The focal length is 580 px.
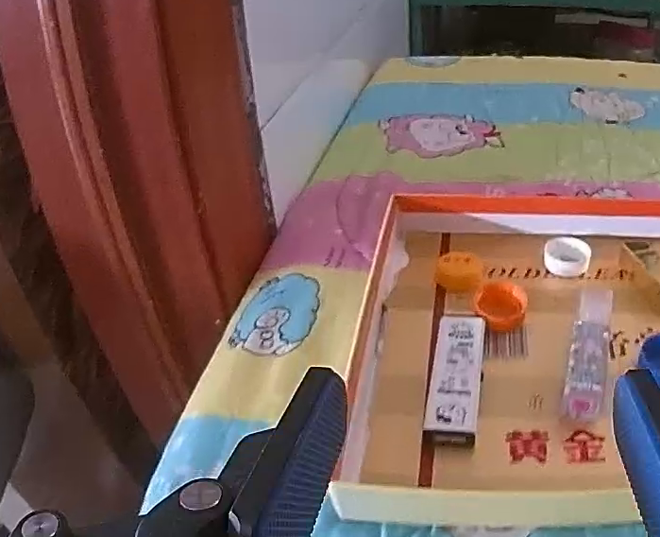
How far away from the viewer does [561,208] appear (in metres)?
0.374

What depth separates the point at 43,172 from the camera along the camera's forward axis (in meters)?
0.362

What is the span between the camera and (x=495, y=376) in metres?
0.294

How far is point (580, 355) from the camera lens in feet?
0.884

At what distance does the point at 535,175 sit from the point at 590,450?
279 mm

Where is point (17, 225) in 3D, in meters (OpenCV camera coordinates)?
(-0.252, -0.028, 0.415)

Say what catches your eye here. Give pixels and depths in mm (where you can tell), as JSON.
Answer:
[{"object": "gold box", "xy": [651, 276], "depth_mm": 310}, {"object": "orange-rimmed shallow box", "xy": [392, 243]}, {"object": "clear tube", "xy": [587, 368]}, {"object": "white cap", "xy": [568, 254], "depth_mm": 366}, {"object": "white lighter", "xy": [455, 380], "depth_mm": 283}]

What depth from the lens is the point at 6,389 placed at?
0.489 metres

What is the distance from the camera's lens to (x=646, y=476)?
0.083 meters

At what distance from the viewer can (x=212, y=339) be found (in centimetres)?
41.3

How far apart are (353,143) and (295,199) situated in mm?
104

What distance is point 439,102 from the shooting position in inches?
24.57

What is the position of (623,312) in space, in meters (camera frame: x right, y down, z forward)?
(0.172, 0.028, 0.314)

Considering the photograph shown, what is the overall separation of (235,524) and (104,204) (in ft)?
1.028

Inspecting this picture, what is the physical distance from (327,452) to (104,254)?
316 mm

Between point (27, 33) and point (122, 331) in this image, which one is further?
point (122, 331)

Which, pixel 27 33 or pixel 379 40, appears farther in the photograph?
pixel 379 40

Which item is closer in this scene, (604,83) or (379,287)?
(379,287)
